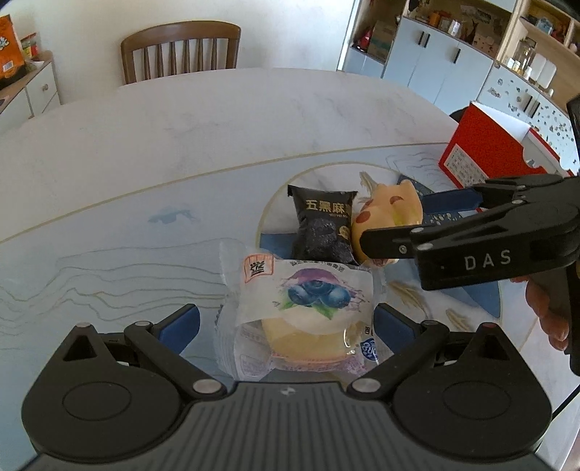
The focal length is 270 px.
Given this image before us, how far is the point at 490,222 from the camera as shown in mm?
94

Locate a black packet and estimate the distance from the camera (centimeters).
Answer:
(323, 228), 18.2 centimeters

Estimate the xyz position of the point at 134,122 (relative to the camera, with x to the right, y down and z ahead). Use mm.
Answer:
(-198, -154, 286)

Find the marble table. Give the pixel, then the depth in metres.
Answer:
(218, 109), 0.324 metres

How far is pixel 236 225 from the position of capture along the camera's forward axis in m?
0.212

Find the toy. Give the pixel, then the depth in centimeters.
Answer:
(388, 214), 18.4 centimeters

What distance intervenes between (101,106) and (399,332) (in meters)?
0.464

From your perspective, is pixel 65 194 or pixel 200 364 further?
pixel 65 194

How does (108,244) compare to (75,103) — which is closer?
(108,244)

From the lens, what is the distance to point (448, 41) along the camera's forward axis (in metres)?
1.425

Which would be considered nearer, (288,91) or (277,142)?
(277,142)

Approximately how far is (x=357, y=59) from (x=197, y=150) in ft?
9.854

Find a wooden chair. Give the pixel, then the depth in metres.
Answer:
[181, 31], 0.713 metres

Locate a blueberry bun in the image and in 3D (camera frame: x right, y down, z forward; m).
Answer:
[305,312], at (0.009, 0.035, 0.130)

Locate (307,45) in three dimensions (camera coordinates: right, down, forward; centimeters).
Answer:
(9.6, -91.3, 101.5)

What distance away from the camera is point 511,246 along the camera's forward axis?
0.248 feet

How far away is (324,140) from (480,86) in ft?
6.714

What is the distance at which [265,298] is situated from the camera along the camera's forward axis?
0.134 meters

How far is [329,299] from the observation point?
0.441 feet

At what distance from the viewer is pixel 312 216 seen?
18.8cm

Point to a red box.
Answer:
(486, 152)

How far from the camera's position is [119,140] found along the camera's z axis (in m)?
0.260

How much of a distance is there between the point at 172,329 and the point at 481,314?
9.69 inches
